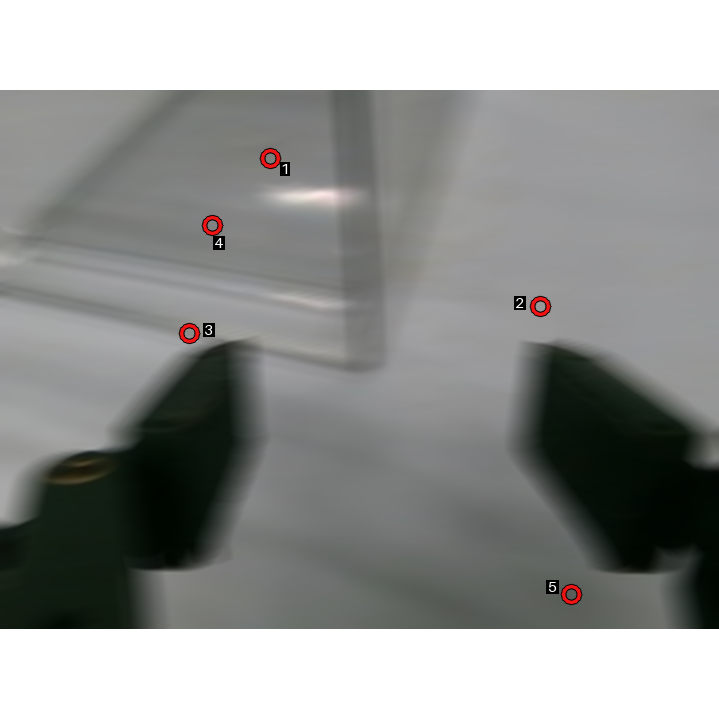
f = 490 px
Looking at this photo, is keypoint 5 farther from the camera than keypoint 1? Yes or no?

no

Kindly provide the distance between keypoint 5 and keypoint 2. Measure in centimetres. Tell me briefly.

Roughly 8.8cm in a straight line.

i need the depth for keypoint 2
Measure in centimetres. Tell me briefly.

Around 16.2cm.

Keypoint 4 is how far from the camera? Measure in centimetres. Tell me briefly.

About 19.5cm from the camera.

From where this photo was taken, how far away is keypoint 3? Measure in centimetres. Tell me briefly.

That's 16.2cm.

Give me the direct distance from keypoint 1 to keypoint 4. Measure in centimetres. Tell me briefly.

I get 4.9cm.

